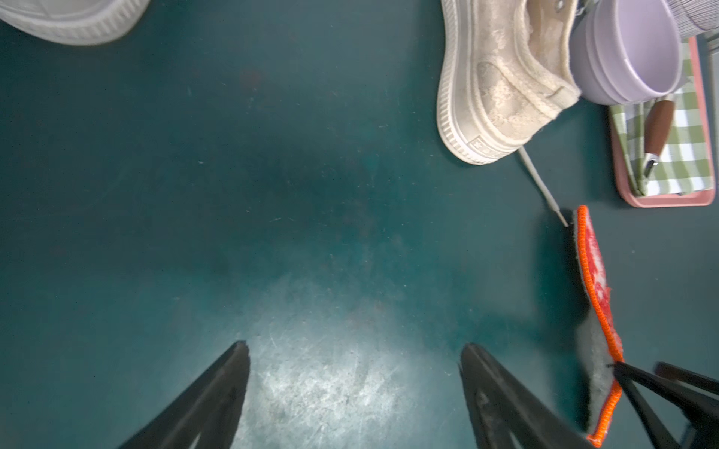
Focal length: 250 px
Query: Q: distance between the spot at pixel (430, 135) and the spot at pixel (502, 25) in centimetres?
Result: about 8.5cm
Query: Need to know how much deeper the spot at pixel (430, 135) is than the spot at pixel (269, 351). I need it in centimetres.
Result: about 5.5cm
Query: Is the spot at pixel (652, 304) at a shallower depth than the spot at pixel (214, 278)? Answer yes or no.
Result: no
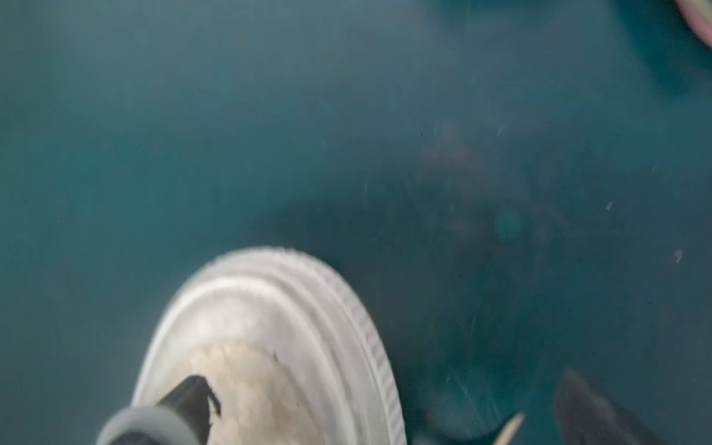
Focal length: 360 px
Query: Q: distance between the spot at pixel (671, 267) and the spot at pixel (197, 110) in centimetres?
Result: about 25.4cm
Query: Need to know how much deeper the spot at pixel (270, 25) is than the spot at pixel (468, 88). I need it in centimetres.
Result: about 3.9cm
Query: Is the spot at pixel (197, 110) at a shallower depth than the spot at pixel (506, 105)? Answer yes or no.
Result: no
